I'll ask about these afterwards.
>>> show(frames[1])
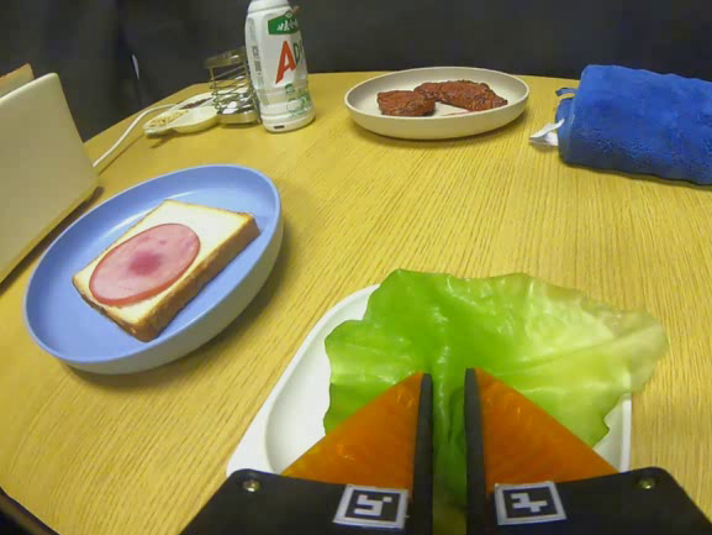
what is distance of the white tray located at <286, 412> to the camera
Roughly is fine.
Around 159 mm.

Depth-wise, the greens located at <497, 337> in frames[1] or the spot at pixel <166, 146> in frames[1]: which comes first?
The greens located at <497, 337> in frames[1].

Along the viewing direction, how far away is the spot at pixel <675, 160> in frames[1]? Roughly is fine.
Around 224 mm.

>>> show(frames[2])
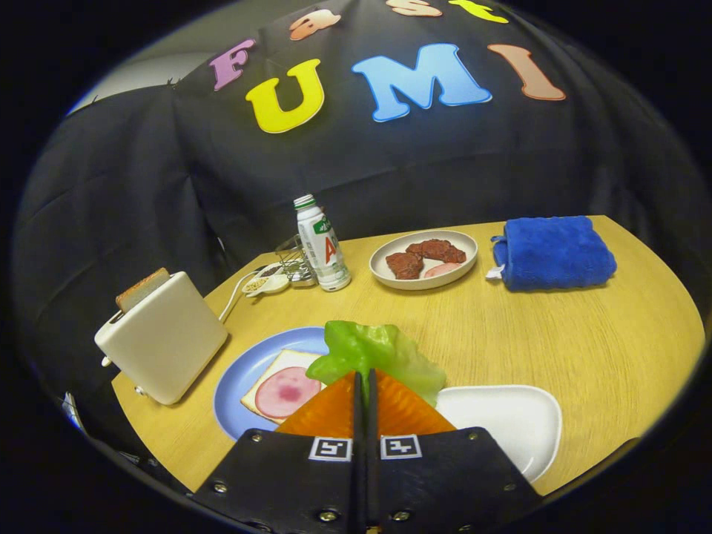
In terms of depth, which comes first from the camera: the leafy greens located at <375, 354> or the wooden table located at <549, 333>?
The leafy greens.

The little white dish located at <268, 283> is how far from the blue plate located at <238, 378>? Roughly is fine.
Around 325 mm.

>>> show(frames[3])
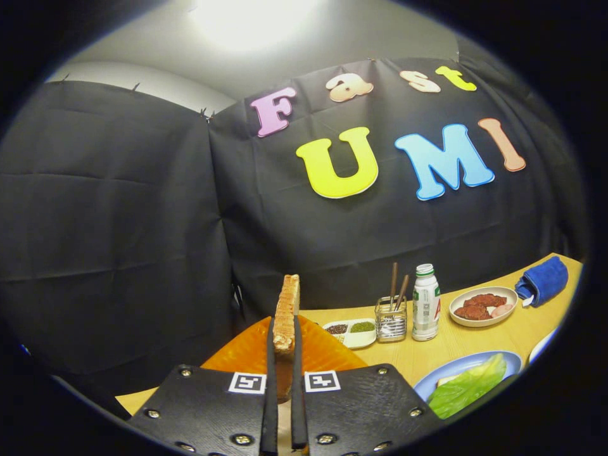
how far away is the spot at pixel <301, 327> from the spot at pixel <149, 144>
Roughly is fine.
Around 914 mm.

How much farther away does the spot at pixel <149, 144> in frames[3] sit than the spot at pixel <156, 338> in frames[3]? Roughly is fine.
Around 137 mm.

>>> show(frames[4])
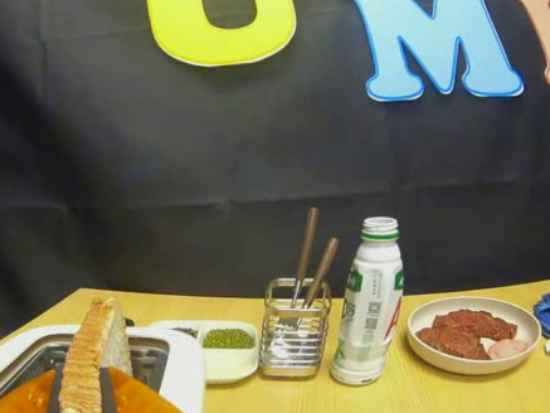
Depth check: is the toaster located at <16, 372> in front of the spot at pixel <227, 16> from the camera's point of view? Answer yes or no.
Yes.

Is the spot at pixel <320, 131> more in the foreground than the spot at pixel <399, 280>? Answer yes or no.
No.

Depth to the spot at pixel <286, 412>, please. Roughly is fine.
Around 374 mm.

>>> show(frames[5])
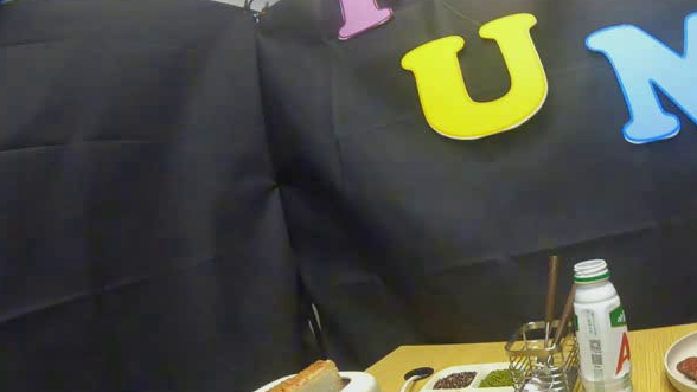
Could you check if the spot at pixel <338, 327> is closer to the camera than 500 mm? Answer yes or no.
No.

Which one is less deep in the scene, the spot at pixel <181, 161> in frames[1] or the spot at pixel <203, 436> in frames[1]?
The spot at pixel <203, 436> in frames[1].

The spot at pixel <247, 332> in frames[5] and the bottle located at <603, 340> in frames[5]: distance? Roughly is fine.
Around 766 mm.

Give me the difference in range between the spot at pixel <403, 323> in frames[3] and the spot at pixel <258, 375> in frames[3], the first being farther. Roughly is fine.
Around 316 mm.

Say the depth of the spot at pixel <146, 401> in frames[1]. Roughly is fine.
Around 185 mm.

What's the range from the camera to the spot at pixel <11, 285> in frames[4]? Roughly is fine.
Around 706 mm.

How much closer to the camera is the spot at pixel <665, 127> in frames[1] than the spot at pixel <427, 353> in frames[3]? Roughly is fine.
64 mm.

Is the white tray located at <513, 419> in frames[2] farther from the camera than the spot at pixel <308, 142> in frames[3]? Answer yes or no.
No.

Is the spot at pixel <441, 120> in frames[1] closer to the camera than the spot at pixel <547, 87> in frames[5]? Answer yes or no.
Yes.

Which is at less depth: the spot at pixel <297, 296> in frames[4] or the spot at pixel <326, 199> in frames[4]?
The spot at pixel <297, 296> in frames[4].

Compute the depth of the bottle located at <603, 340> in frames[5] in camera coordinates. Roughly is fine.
Around 290 mm.

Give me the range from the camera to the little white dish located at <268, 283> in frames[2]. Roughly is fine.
Around 560 mm.

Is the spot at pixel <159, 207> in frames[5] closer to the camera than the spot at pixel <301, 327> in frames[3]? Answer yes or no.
No.

